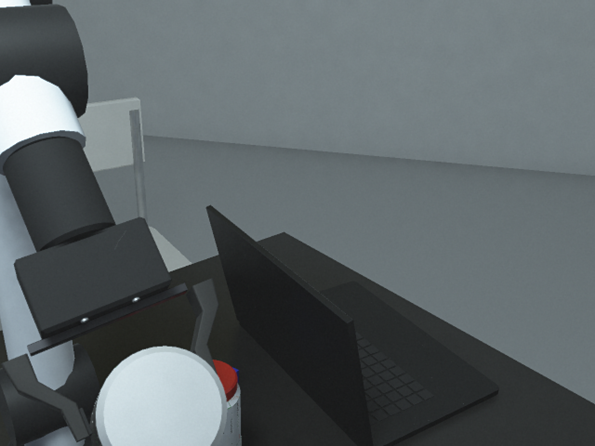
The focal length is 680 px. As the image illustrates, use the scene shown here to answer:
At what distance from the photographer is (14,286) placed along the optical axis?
0.64m

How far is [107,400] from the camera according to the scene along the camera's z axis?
0.38m

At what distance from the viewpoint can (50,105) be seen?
0.46m

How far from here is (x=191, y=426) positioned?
0.39 meters

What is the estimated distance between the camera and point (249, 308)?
959 millimetres

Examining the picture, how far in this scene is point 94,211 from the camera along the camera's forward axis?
1.461ft

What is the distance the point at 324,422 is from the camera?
85.2 cm

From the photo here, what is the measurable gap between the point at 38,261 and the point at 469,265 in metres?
2.56

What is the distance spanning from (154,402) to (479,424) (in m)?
0.58

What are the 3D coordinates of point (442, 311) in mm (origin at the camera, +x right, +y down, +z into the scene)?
(534, 328, 2499)

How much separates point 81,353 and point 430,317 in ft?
1.83

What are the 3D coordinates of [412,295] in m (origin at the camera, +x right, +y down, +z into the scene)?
(0.441, 0.277, 2.602)

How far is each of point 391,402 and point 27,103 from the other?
602 mm

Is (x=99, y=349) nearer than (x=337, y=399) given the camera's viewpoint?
No

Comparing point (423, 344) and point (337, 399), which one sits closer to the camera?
point (337, 399)

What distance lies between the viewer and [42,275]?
42.6 cm

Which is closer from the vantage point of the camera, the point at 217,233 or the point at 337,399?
the point at 337,399

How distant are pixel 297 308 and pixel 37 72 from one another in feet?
1.40

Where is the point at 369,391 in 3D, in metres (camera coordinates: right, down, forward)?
(0.094, 0.221, 0.887)

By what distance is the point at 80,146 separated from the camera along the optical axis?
47.0 centimetres

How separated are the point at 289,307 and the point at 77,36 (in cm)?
43.6
